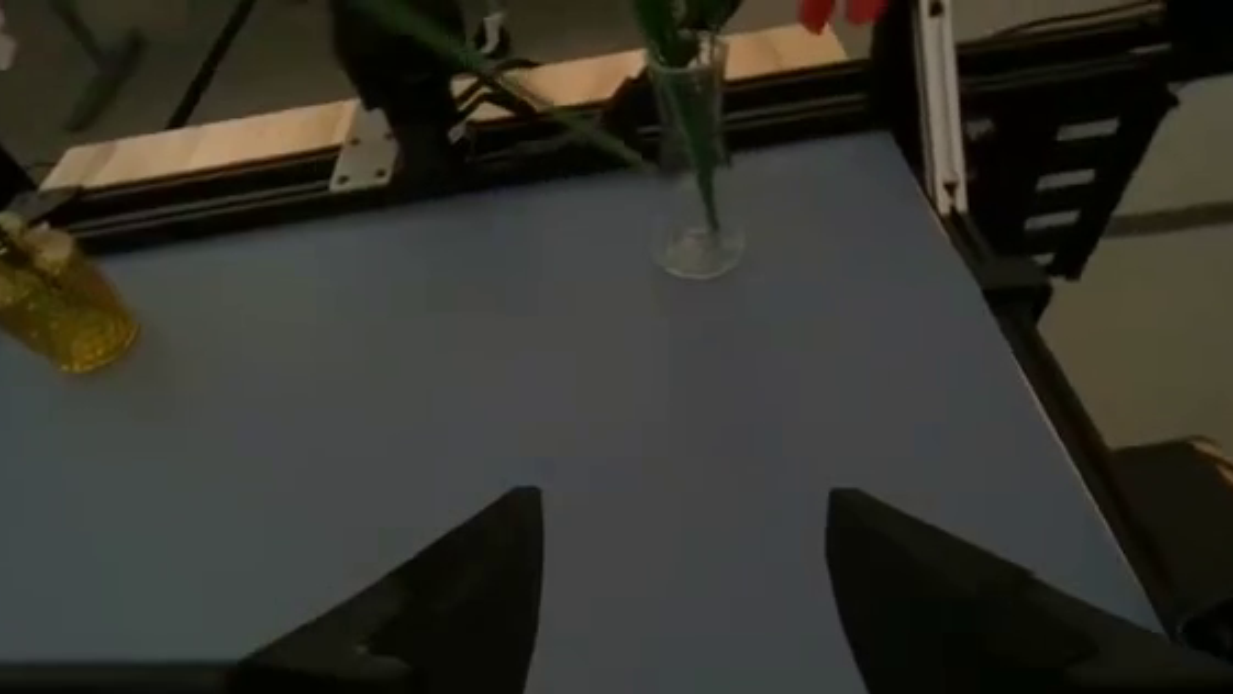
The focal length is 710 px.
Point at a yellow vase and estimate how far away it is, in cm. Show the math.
Location: (36, 286)
Edges: (11, 335), (76, 241)
Apparent size = √((76 - 11)² + (335 - 241)²) = 114 px
Real size ≈ 7.5 cm
Distance = focal length · real size / apparent size = 710 · 7.5 / 114 = 46.7 cm
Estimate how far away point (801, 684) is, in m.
0.313
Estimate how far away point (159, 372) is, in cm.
49.0
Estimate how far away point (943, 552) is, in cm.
8.2
